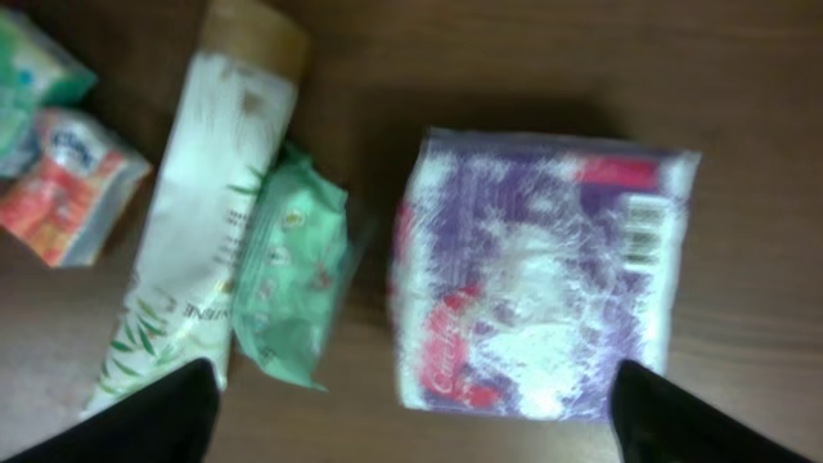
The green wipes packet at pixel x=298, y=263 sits 12 cm from the gripper's fingertips.
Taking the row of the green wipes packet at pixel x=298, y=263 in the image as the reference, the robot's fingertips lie below it.
